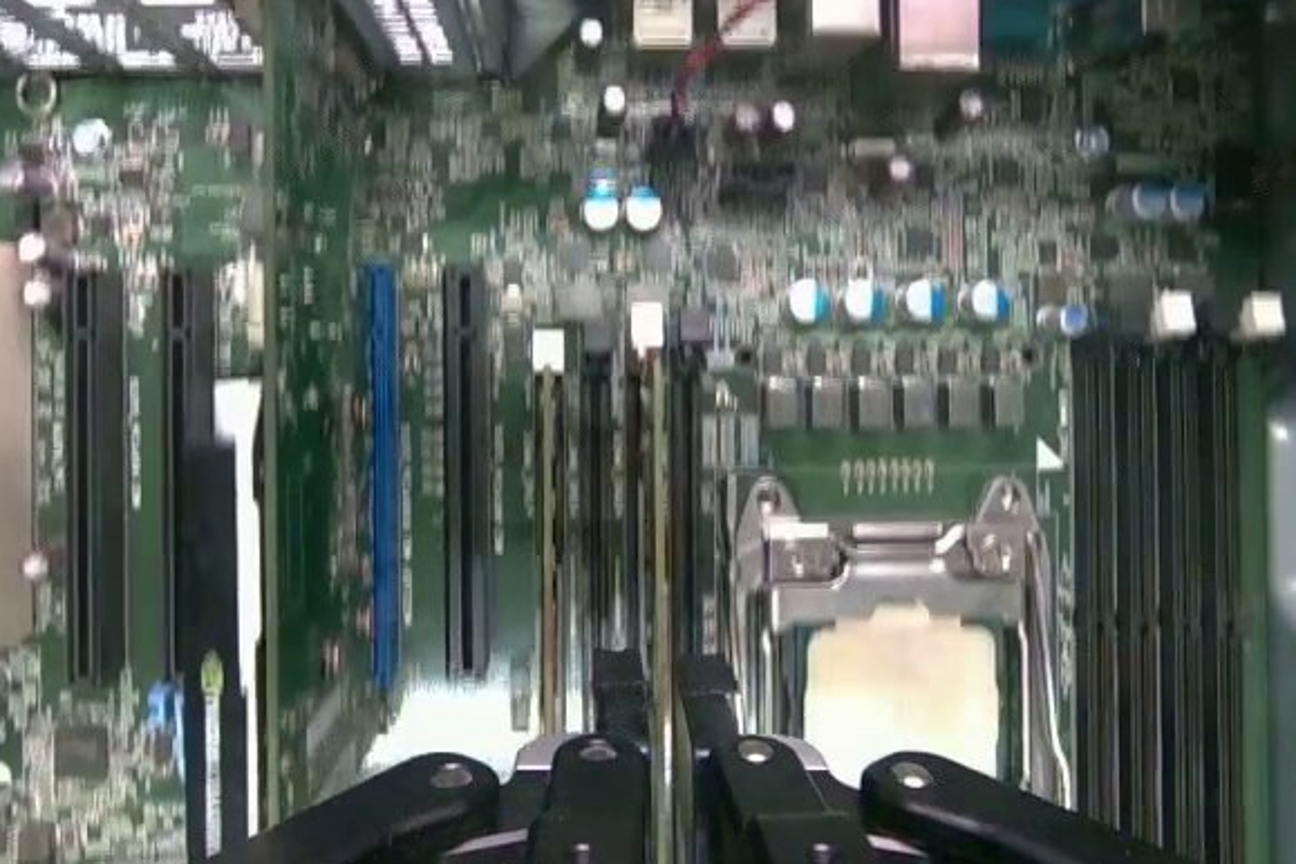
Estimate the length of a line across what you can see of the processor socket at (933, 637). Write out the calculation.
True size ≈ 7.3 cm
Endpoints: (730, 634), (1050, 640)
Size in the image = √((1050 - 730)² + (640 - 634)²) = 320 px
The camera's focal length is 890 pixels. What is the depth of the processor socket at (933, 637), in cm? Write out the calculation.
Distance from the camera = focal length × true size / size in the image = 890 × 7.3 / 320 = 20.3 cm
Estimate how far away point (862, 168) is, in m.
0.204
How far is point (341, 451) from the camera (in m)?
0.163
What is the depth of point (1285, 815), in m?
0.202
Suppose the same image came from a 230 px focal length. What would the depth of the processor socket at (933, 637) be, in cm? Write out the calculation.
Distance from the camera = focal length × true size / size in the image = 230 × 7.3 / 320 = 5.2 cm
